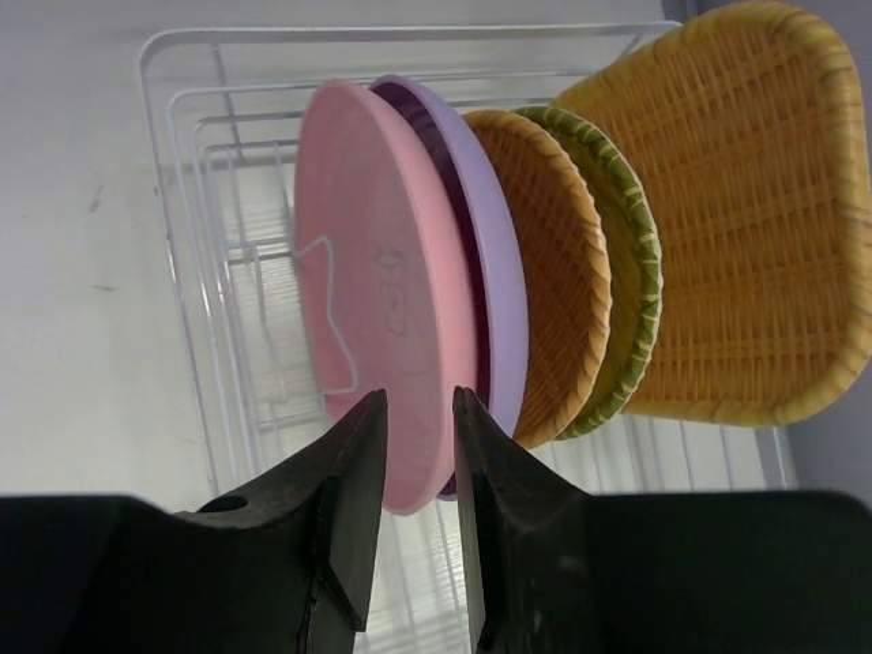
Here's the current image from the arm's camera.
Looking at this photo directly, which side of the picture is the green-rimmed plate located at (616,190) on, left or right?
Answer: right
If the rack located at (225,91) were nudged away from the picture's centre line, which way would it travel, right or left?
Answer: left
